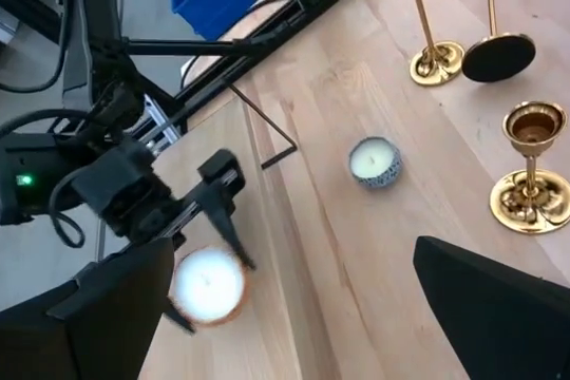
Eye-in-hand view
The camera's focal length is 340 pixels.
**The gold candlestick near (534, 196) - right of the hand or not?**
yes

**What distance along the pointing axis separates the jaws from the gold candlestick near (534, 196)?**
The gold candlestick near (534, 196) is 207 mm ahead.

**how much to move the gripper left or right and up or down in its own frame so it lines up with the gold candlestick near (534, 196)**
You'd move 251 mm right and 62 mm down.

